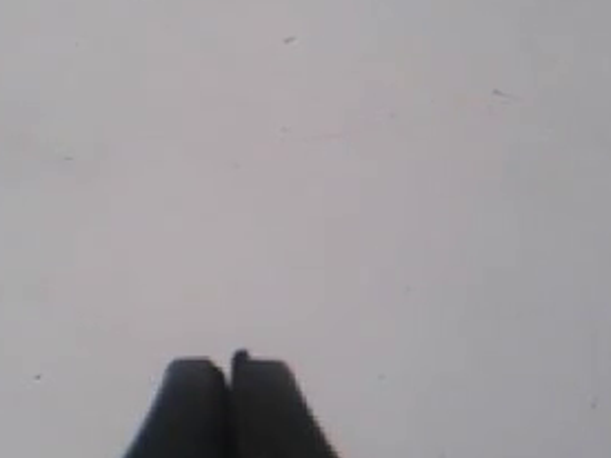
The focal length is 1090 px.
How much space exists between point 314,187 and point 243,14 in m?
0.088

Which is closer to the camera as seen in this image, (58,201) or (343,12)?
(58,201)

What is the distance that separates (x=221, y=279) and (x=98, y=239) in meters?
0.038

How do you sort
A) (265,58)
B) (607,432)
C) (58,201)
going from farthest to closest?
(265,58), (58,201), (607,432)

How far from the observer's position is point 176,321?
28.9 centimetres

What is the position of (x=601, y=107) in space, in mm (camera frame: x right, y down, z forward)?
(92, -38, 350)

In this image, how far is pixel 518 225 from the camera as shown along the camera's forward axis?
315 mm

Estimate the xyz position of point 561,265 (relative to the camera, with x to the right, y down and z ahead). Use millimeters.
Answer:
(69, 10, 306)

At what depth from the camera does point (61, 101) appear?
13.66 inches

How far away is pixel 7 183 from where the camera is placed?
0.321 meters

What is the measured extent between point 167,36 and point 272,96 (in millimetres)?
48

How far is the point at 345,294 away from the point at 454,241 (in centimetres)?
3.7

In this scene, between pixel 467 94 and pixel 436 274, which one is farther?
pixel 467 94

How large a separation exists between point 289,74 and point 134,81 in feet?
0.169

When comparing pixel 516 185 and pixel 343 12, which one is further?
pixel 343 12

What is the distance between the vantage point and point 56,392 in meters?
0.273

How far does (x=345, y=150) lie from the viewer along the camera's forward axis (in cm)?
33.4

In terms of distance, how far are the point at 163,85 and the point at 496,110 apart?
0.107 m

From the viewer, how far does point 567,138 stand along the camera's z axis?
1.117 ft

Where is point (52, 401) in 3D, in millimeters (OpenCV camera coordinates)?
(-63, 43, 272)

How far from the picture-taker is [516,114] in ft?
1.138

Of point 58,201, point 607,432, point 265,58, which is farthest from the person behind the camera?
point 265,58

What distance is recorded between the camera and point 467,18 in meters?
0.380
